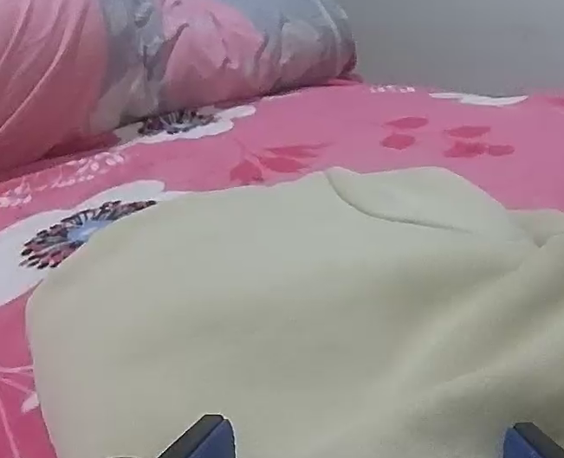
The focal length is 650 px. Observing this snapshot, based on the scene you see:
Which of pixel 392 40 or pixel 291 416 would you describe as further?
pixel 392 40

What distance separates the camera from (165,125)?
97.4cm

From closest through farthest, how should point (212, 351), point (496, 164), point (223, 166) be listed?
point (212, 351)
point (496, 164)
point (223, 166)

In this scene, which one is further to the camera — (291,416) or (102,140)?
(102,140)

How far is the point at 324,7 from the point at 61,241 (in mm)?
789

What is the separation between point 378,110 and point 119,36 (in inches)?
14.97

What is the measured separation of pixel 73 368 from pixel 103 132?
753 mm

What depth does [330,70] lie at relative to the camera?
1.147m

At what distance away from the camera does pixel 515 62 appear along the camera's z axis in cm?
156.5

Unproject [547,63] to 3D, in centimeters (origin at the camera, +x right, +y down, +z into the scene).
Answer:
(65.5, -42.8, 148.2)

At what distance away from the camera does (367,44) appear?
6.663ft

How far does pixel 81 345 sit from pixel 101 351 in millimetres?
13

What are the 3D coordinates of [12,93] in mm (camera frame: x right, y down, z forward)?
(-338, -171, 742)

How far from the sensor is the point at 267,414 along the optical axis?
15.6 centimetres

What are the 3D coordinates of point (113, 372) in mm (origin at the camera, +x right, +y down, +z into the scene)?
(-52, 43, 188)

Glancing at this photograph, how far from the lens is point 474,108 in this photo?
751mm

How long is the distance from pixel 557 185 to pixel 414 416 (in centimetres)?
38.2

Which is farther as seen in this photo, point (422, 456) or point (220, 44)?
point (220, 44)

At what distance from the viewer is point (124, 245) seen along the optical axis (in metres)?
0.257

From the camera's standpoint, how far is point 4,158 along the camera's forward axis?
0.772 metres

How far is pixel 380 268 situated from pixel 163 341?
0.232 ft

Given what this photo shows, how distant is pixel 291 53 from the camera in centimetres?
108.2

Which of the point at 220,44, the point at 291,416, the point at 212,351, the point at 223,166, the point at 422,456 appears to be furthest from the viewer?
the point at 220,44
